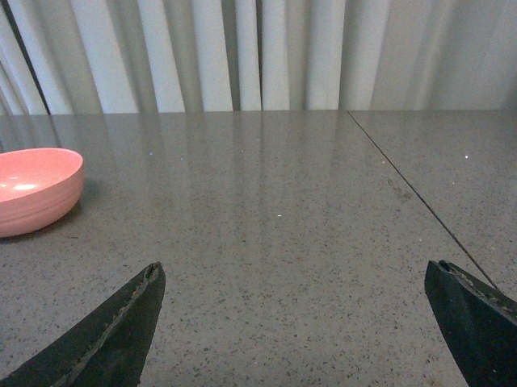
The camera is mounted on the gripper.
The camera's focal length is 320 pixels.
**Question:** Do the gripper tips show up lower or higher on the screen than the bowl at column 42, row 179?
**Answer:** lower

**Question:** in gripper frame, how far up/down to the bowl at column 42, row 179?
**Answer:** 10.4 cm down

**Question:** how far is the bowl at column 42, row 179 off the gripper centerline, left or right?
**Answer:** 27.1 cm to the left

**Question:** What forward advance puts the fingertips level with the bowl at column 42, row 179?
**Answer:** 26.8 cm

